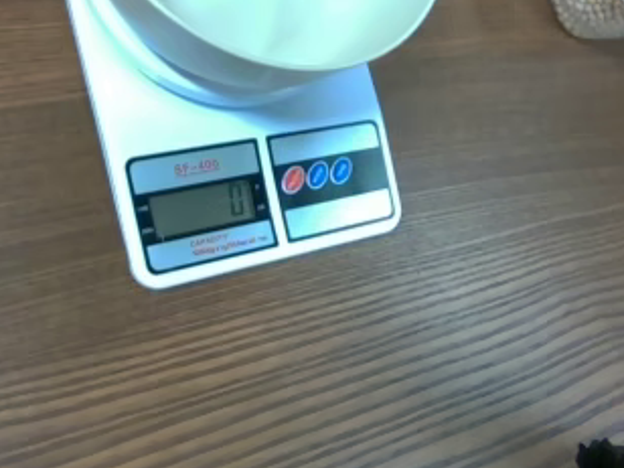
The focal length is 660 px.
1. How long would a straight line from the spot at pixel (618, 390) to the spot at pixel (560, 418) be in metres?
0.055 m
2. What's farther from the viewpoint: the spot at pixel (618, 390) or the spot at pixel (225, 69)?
the spot at pixel (618, 390)
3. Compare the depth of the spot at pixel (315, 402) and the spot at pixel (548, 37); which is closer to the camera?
the spot at pixel (315, 402)
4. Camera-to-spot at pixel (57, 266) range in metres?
0.299 m
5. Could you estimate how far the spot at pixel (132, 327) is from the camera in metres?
0.309 m
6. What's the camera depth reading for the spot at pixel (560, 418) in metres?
0.407 m
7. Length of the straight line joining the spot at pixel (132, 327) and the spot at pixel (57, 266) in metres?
0.045 m
